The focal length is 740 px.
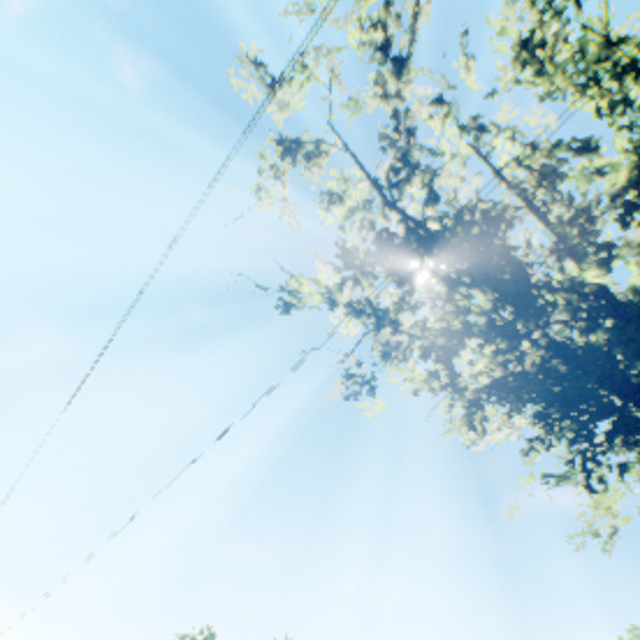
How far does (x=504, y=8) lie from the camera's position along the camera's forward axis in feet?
40.6

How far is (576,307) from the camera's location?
1425cm

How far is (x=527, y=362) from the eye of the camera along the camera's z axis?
15.0 metres

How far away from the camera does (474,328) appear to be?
15239mm

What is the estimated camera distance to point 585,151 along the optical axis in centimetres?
1204

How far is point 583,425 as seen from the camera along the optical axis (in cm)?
1373
